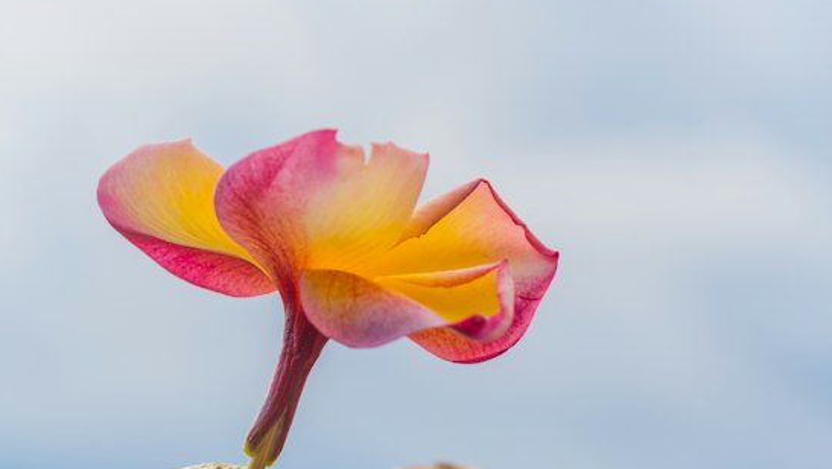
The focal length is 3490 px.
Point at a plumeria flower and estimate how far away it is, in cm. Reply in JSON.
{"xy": [335, 252], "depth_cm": 48.0}
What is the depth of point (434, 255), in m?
0.484
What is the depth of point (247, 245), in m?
0.480
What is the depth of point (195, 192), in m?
0.490
